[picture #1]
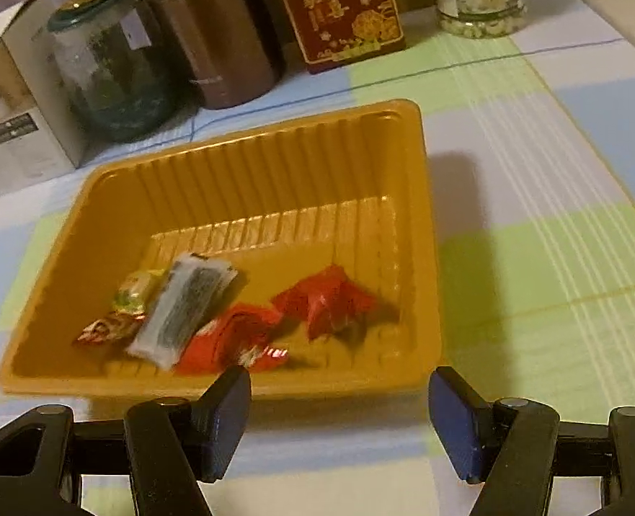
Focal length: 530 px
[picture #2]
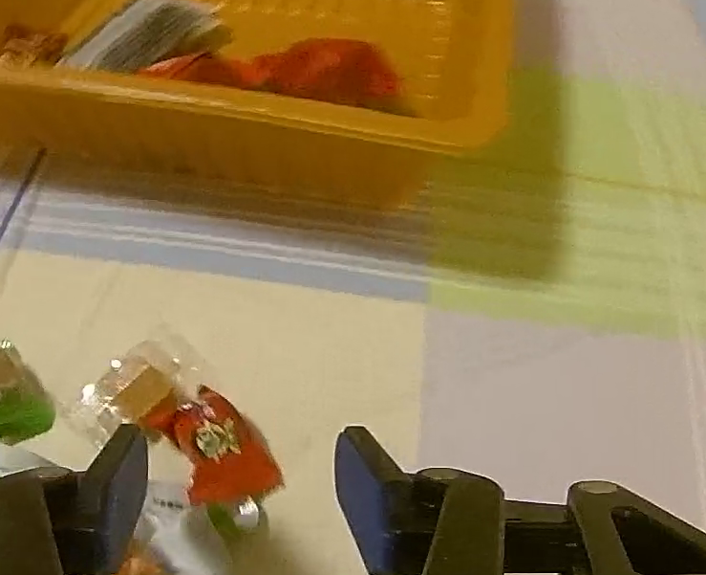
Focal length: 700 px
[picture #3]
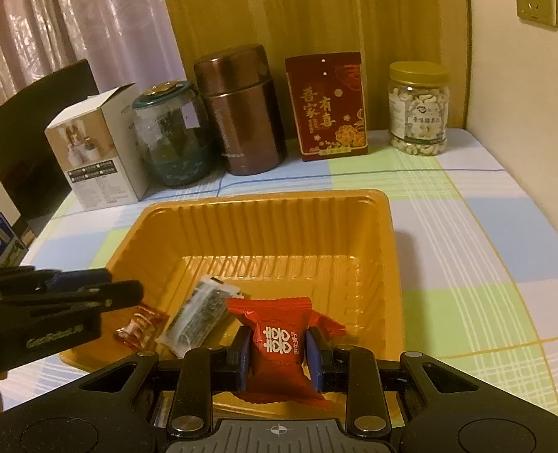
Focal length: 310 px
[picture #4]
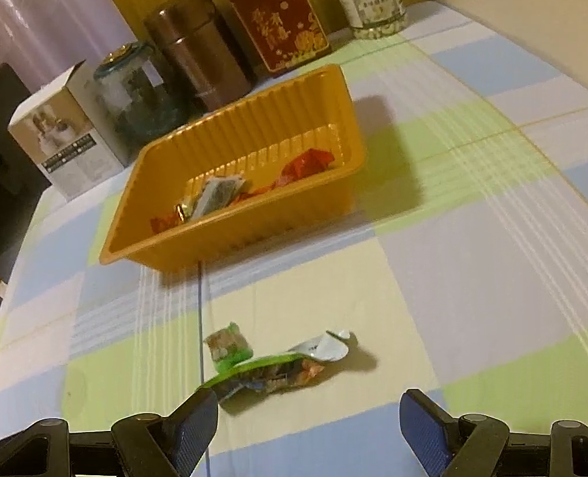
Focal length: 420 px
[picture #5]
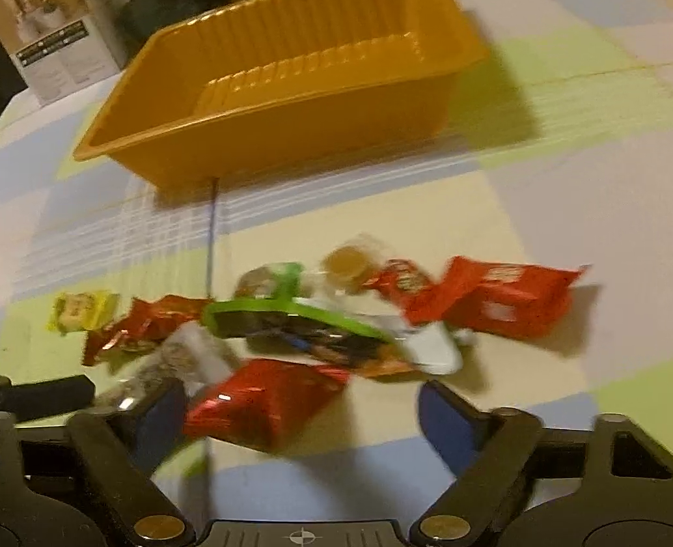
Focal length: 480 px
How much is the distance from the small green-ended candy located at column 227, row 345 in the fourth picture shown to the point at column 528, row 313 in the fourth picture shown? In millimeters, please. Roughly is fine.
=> 226 mm
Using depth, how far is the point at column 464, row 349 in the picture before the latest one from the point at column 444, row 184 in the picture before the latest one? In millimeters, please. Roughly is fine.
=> 165 mm
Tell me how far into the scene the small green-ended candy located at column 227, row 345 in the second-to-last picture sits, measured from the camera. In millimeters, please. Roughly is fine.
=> 329 mm
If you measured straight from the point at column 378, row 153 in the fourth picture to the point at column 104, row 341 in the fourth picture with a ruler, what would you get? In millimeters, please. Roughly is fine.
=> 347 mm
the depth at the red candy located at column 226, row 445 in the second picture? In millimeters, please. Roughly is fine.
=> 210 mm
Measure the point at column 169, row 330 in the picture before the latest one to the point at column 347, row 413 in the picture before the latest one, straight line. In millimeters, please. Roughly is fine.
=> 199 mm
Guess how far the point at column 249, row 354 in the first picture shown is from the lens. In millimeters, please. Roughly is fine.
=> 312 mm
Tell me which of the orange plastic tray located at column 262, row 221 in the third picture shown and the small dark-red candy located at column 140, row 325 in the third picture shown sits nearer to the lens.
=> The small dark-red candy
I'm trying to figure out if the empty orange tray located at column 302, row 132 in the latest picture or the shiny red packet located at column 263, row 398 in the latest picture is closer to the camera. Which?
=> The shiny red packet
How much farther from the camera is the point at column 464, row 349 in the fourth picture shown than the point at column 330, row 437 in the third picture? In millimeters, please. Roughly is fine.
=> 212 mm
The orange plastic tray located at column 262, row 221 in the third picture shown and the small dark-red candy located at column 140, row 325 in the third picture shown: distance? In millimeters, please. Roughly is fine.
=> 163 mm
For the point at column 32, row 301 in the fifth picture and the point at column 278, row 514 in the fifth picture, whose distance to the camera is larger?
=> The point at column 32, row 301 in the fifth picture
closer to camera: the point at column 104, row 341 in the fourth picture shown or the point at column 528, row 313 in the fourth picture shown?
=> The point at column 528, row 313 in the fourth picture shown
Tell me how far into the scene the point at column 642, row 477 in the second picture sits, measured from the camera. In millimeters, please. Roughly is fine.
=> 219 mm
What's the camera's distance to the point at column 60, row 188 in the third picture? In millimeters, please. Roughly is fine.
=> 708 mm
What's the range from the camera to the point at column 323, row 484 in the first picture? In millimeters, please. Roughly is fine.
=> 270 mm
